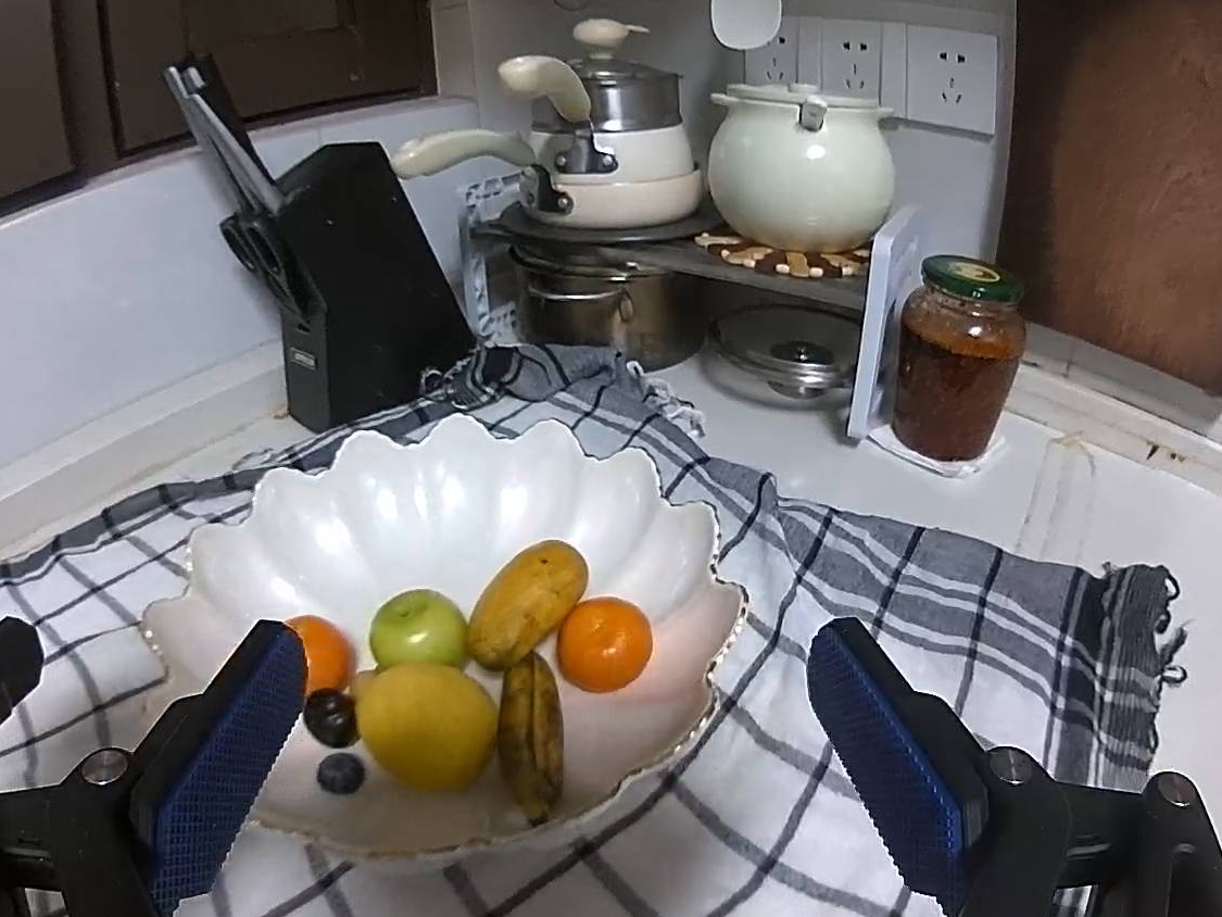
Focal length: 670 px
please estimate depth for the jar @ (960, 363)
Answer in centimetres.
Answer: About 42.2 centimetres
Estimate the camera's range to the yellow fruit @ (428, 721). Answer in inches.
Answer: About 9.8 inches
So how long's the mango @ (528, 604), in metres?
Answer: About 0.071 metres
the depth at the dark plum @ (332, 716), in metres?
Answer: About 0.278 metres
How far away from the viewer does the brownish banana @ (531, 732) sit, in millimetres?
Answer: About 258 millimetres
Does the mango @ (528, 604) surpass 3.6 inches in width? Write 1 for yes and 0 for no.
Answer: 0
